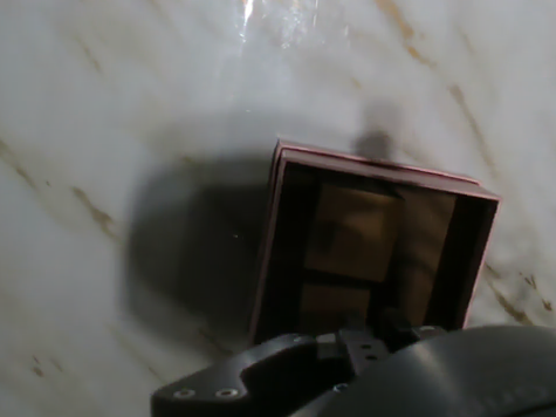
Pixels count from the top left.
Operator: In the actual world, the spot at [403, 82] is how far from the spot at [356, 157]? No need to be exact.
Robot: 7 cm
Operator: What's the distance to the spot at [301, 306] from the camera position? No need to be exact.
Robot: 37 cm
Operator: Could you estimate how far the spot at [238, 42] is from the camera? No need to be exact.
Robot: 39 cm
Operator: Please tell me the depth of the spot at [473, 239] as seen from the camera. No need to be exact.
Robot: 37 cm
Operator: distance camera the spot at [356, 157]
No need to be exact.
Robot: 40 cm
